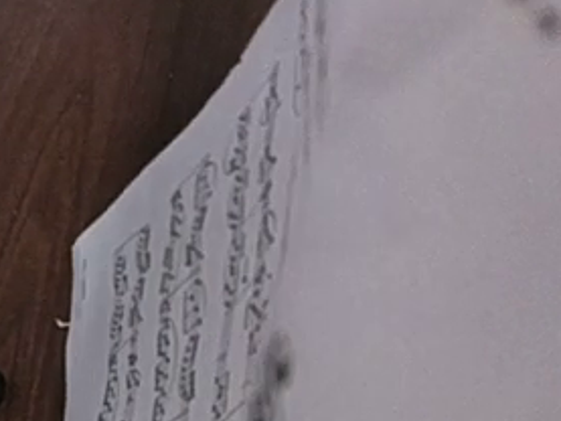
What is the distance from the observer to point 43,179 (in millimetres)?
346

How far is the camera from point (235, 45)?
0.38 metres

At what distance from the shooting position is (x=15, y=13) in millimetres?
440

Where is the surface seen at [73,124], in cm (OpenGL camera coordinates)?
(-11.4, 4.9, -36.5)

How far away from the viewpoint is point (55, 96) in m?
0.38

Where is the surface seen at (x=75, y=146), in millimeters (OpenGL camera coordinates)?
(-109, 35, -355)

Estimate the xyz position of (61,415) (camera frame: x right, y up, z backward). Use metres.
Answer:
(-0.092, -0.087, -0.270)

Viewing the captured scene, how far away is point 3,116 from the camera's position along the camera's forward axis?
0.38 m

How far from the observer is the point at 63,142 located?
1.174 ft

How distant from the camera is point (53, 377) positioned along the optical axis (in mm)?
281

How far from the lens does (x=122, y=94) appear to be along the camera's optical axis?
37.0cm

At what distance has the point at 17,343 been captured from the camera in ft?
0.96
